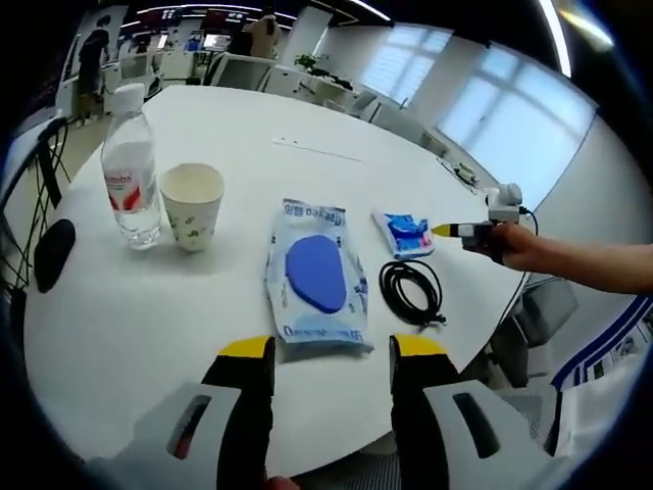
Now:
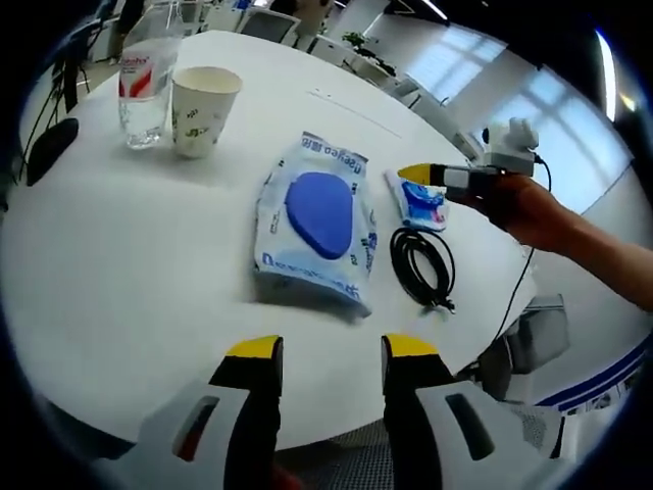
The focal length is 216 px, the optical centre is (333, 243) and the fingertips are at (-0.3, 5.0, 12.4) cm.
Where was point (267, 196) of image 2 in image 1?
[271, 275]
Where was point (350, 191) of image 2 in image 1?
[336, 245]
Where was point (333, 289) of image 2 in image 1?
[341, 340]
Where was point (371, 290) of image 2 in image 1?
[370, 327]
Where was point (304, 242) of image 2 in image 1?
[310, 306]
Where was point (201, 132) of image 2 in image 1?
[200, 231]
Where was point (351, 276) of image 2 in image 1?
[353, 322]
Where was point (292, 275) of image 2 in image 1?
[309, 339]
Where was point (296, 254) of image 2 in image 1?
[307, 319]
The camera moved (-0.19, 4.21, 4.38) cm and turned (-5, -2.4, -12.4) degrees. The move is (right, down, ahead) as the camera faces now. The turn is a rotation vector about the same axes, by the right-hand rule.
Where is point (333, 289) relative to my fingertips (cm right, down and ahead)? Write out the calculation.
Same point in image 1: (341, 340)
Lens distortion: too large to triangulate
Depth ~ 15.3 cm
Right of the camera = (x - centre x) * depth / focal length = (333 - 333) * 15.3 / 216 = 0.0 cm
Down from the camera = (y - centre y) * depth / focal length = (289 - 243) * 15.3 / 216 = 3.3 cm
Offset = (right, down, depth) - fingertips = (0.0, 3.3, 15.3) - (-0.3, 5.0, 12.4) = (0.3, -1.7, 2.9) cm
Would closing now pinch that exact spot? no
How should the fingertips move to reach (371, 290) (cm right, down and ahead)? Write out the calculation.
Same point in image 1: (370, 327)
Lens distortion: too large to triangulate
Depth ~ 20.7 cm
Right of the camera ~ 3.8 cm
Down from the camera ~ 4.6 cm
Offset = (right, down, depth) - fingertips = (3.8, 4.6, 20.7) - (-0.3, 5.0, 12.4) = (4.1, -0.4, 8.3) cm
Would closing now pinch that exact spot? no
